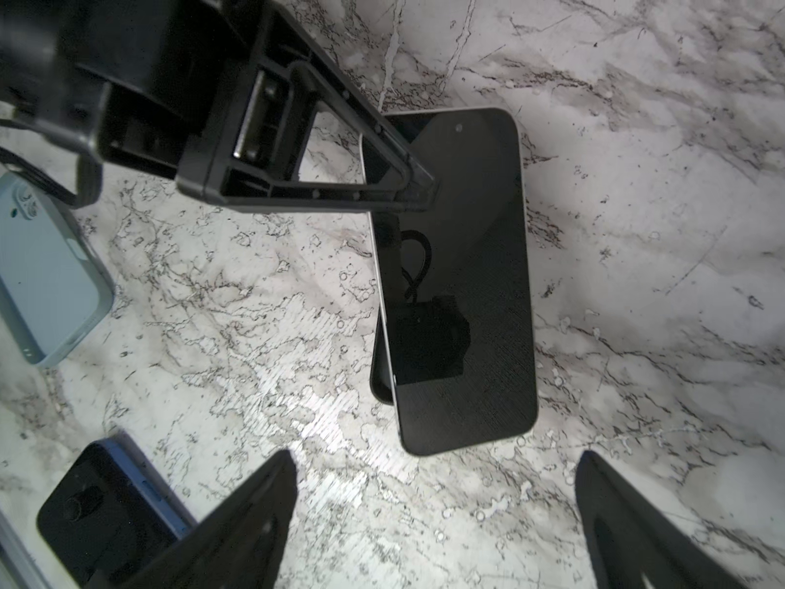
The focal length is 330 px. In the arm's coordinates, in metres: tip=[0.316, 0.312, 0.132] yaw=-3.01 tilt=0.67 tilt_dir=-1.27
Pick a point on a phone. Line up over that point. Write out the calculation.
Phone: at (56, 315)
Spot straight below the gripper: (453, 424)
Error right in the picture ≈ -0.301 m
Error up in the picture ≈ 0.059 m
Picture right, in the arm's axes = (cos(yaw), sin(yaw)) = (cos(-3.01), sin(-3.01)) = (-0.991, -0.131)
Picture up, in the arm's axes = (-sin(yaw), cos(yaw)) = (0.131, -0.991)
Move = error right × picture right + error up × picture up = -0.301 × (-0.991, -0.131) + 0.059 × (0.131, -0.991) = (0.306, -0.019) m
Goal = tip + move = (0.316, 0.312) + (0.306, -0.019) = (0.622, 0.293) m
Length of the move = √(0.306² + (-0.019)²) = 0.307 m
Lined up already (within 0.02 m)? 0.307 ≥ 0.02, so no
